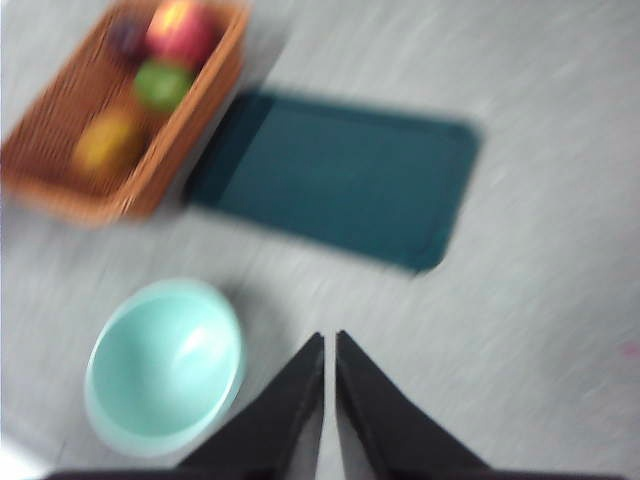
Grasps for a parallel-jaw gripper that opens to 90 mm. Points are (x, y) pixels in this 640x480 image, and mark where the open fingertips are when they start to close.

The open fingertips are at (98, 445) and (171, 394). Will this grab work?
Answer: Yes

